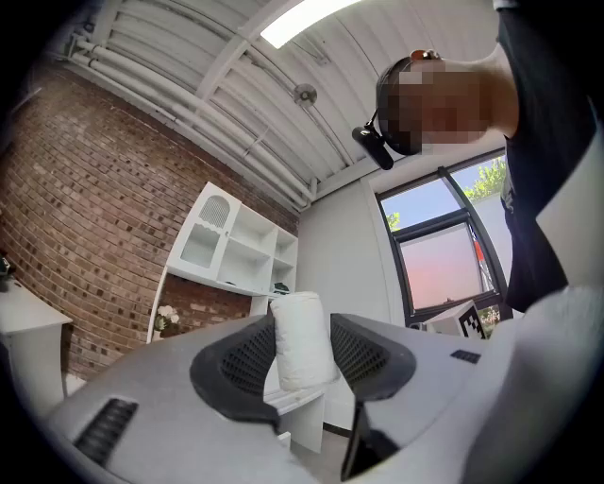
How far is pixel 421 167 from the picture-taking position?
1.344m

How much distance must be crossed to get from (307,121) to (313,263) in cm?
169.4

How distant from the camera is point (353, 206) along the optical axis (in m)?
1.654

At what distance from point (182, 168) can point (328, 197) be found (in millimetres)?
1830

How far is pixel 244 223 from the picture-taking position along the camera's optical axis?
4.401ft

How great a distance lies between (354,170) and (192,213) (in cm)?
191.2

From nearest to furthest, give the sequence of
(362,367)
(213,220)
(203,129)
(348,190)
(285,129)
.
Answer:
1. (362,367)
2. (213,220)
3. (203,129)
4. (285,129)
5. (348,190)

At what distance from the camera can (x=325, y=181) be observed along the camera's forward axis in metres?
2.077

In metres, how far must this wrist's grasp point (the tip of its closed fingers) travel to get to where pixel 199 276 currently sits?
0.889

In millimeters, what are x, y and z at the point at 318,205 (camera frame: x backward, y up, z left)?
(-2089, 535, -240)

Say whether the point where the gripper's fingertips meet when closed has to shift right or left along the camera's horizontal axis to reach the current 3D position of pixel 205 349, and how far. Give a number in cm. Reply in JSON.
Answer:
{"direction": "left", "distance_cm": 5.5}

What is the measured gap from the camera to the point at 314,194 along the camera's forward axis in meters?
1.909

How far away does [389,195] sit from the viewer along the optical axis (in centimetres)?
168.6

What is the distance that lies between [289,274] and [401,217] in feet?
4.771

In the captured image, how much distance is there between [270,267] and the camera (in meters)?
1.190

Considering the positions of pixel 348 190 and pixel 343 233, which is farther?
pixel 348 190

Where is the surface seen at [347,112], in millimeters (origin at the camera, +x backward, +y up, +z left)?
(-1232, 1435, -506)

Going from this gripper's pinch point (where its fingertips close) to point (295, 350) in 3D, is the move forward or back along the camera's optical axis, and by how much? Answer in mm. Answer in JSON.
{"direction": "back", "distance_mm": 22}

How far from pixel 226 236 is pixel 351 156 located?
184.7cm

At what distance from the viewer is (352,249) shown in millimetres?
1418

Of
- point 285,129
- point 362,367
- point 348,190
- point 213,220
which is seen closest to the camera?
point 362,367

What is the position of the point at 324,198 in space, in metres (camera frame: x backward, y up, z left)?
(-2.081, 0.652, -0.326)

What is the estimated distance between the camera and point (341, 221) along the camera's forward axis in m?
1.675

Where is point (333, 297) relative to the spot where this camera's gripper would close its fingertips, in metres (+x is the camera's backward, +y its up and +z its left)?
(-1.196, -0.489, -0.292)

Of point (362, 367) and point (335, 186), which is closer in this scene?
point (362, 367)

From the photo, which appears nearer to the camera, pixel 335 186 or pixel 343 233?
pixel 343 233

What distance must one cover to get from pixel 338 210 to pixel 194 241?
1579 mm
